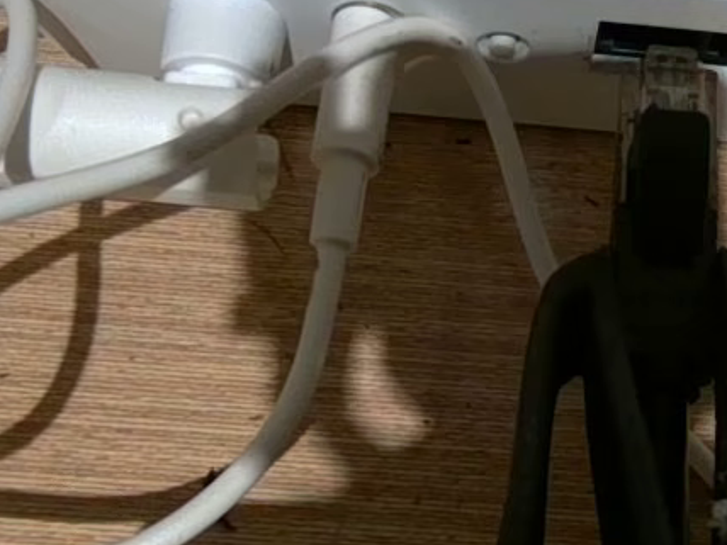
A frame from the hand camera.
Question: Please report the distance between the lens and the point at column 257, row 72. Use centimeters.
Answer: 13.5 centimeters

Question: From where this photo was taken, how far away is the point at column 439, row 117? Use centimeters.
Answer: 15.6 centimeters

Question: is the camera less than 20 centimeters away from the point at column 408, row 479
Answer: Yes

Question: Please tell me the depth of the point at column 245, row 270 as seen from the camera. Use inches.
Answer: 5.9 inches

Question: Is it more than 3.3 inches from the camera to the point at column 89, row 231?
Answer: Yes

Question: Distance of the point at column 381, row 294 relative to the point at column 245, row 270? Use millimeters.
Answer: 18 millimeters

